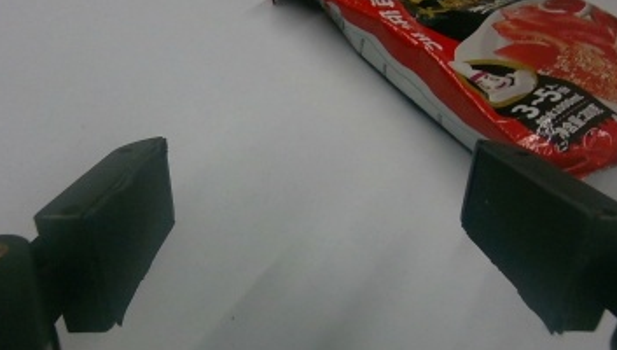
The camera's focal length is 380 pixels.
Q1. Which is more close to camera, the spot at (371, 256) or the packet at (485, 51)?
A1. Looks like the spot at (371, 256).

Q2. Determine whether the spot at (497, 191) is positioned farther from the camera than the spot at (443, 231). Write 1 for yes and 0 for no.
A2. 0

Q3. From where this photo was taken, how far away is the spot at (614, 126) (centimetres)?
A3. I'd say 15.0 cm.

